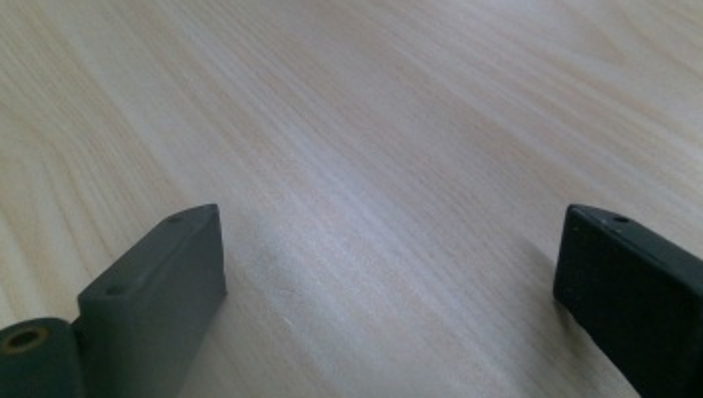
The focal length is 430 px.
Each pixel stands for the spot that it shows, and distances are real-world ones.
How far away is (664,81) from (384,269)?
0.358 feet

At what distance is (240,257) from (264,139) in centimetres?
3.6

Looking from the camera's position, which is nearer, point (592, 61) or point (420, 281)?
point (420, 281)

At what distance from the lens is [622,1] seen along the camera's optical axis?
0.507ft

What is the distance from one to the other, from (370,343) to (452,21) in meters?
0.112

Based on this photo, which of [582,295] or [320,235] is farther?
[320,235]

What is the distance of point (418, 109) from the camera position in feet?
0.429

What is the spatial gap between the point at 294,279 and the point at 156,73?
8.4 cm

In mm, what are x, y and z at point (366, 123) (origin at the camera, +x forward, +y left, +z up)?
(128, -4, 22)

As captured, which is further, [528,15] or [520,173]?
[528,15]

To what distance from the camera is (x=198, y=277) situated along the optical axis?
80 mm

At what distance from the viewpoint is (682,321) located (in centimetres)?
6.0

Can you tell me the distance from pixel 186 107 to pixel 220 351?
0.074 meters

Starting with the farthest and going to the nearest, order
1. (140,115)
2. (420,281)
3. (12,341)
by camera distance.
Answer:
(140,115)
(420,281)
(12,341)

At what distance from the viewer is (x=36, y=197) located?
0.382 ft

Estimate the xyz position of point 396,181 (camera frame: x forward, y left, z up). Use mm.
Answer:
(118, -12, 5)

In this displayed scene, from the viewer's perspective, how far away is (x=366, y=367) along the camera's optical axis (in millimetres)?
95

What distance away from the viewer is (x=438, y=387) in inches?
3.67

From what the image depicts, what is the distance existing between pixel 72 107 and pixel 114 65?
1.9cm

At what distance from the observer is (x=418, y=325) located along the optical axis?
0.100m

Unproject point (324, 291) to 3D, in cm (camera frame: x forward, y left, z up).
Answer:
(10.4, 0.6, -2.2)

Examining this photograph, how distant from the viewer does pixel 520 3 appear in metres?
0.154

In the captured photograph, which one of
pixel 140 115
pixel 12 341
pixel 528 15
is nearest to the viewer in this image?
pixel 12 341
